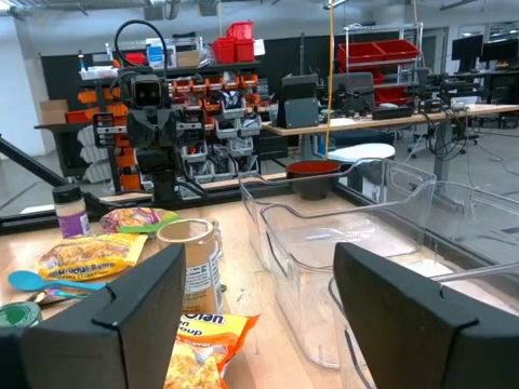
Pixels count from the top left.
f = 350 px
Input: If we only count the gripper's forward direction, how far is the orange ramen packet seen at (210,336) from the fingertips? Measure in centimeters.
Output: Around 14.5 cm forward.
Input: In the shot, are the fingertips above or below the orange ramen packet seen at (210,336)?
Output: In the shot, the fingertips are above the orange ramen packet seen at (210,336).
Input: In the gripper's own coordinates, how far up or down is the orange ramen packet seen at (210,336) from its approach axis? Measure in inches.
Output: It's 6.5 in down in the gripper's frame.
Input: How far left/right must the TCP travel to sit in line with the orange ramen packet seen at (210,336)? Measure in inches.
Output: Just about 1.0 in left.
